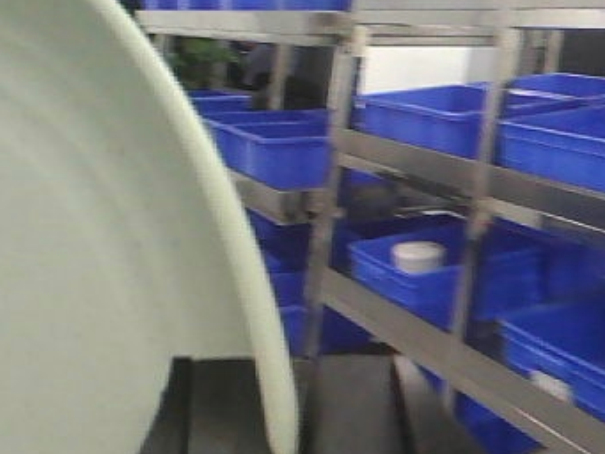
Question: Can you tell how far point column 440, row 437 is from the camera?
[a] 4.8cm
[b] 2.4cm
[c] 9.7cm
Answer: [c] 9.7cm

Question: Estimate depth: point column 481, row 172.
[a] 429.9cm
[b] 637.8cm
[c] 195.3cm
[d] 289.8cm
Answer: [c] 195.3cm

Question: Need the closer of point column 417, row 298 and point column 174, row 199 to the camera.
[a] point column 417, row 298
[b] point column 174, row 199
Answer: [b] point column 174, row 199

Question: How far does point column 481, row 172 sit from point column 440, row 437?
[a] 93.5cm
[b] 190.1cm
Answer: [b] 190.1cm

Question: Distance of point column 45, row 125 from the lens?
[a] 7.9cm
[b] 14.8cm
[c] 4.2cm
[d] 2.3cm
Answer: [b] 14.8cm

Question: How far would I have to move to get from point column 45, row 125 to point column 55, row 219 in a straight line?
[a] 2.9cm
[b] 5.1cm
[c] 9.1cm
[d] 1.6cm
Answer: [d] 1.6cm

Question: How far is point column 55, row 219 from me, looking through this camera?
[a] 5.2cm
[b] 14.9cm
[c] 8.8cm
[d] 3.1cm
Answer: [b] 14.9cm

